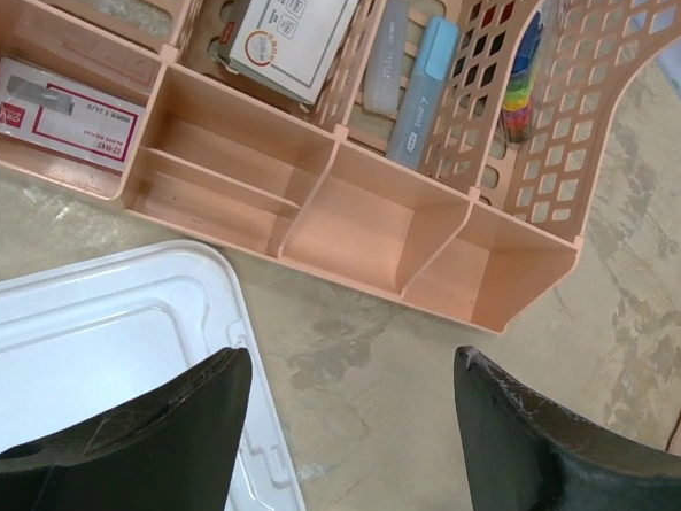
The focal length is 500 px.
The horizontal direction the orange divided tray @ (221, 126) must move in the image to reach the white lid @ (15, 355) is left.
Vertical direction of the orange divided tray @ (221, 126) from the white lid @ (15, 355) in the frame: up
